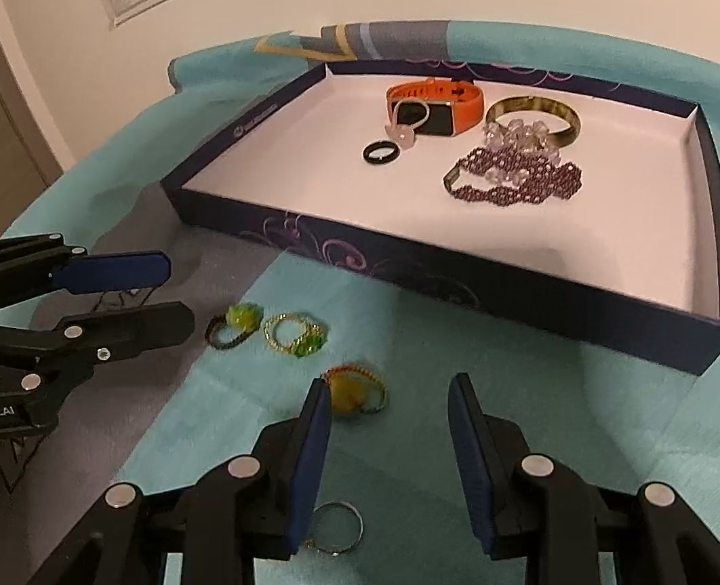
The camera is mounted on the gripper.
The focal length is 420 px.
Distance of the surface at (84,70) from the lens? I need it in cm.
72 cm

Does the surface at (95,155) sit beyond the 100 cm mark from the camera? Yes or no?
no

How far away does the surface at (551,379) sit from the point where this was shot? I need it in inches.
5 in

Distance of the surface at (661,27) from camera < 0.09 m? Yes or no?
no

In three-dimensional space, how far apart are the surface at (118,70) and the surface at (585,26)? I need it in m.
0.81 m

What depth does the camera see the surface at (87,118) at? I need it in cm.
87 cm

